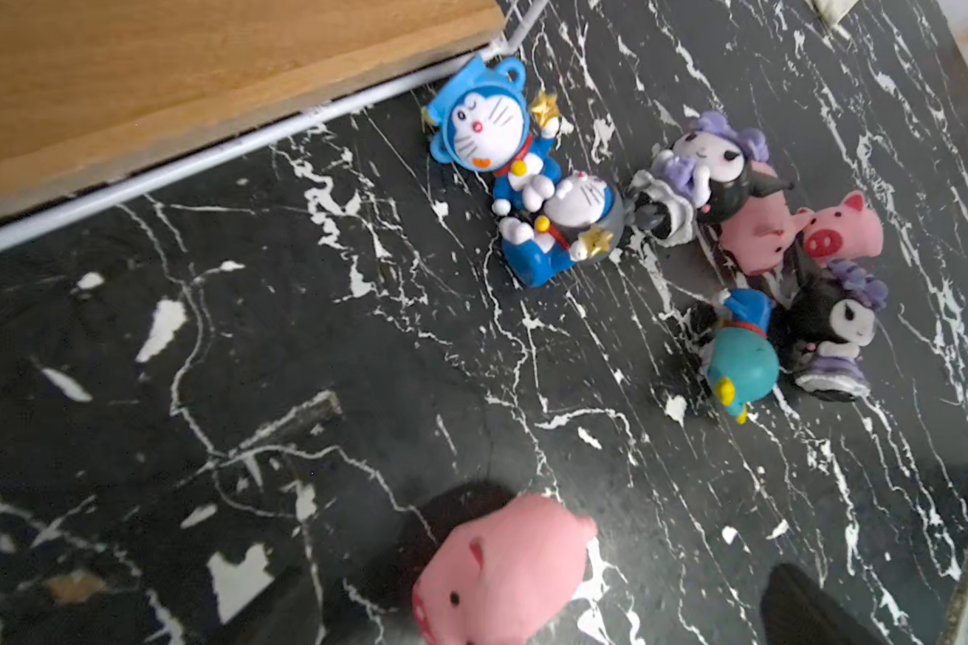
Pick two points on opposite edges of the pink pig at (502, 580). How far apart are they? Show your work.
True span: about 3.4 cm
Edges: (439, 548), (559, 610)
Apparent span = sqrt((559 - 439)^2 + (610 - 548)^2) = 135 px
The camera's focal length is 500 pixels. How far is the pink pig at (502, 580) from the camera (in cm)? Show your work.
Depth = focal length * true span / apparent span = 500 * 3.4 / 135 = 12.6 cm
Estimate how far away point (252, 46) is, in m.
0.13
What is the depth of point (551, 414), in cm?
16.8
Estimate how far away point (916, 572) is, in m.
0.25
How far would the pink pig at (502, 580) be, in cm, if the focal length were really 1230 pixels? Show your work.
Depth = focal length * true span / apparent span = 1230 * 3.4 / 135 = 31.0 cm
